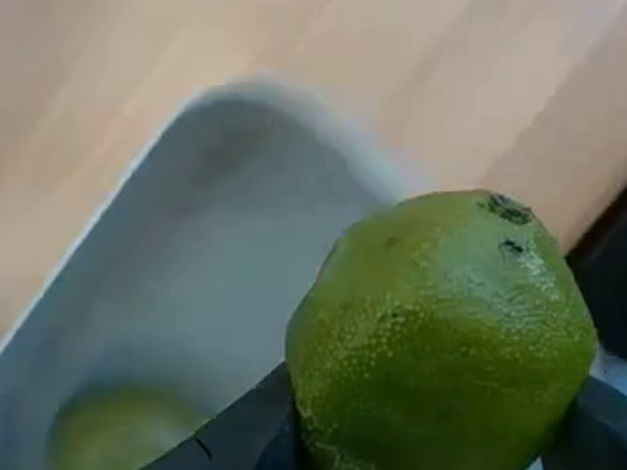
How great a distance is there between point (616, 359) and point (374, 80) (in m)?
0.164

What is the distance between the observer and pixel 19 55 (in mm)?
227

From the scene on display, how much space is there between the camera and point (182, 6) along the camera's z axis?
0.739 ft

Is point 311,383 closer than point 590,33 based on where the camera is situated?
Yes

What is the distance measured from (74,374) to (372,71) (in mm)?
169

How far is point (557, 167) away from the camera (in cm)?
24.6

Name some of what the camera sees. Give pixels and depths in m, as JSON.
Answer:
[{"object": "pale-green lime", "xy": [442, 343], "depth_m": 0.076}, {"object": "white-grey basket", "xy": [177, 258], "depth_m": 0.245}]

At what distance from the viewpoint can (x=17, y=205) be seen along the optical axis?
0.239m

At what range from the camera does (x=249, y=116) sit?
0.771 feet

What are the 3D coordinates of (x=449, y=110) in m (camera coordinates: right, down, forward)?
(0.053, -0.048, 0.239)

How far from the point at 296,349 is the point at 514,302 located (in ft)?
0.103

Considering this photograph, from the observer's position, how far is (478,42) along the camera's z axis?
23.3 centimetres

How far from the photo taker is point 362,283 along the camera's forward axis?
0.082m

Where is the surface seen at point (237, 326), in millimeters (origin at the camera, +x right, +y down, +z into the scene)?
(-31, 38, 253)

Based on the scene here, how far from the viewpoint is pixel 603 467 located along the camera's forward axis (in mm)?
65

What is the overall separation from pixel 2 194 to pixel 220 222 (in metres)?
0.081

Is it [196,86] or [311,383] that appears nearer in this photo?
[311,383]

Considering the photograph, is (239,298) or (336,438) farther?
(239,298)
